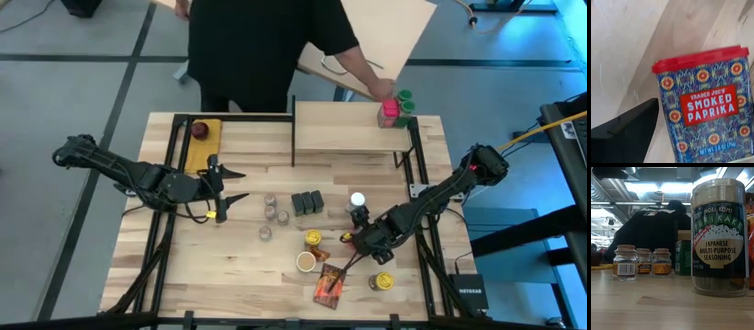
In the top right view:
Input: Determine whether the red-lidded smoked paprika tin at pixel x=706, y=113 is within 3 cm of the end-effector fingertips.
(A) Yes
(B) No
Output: (A)
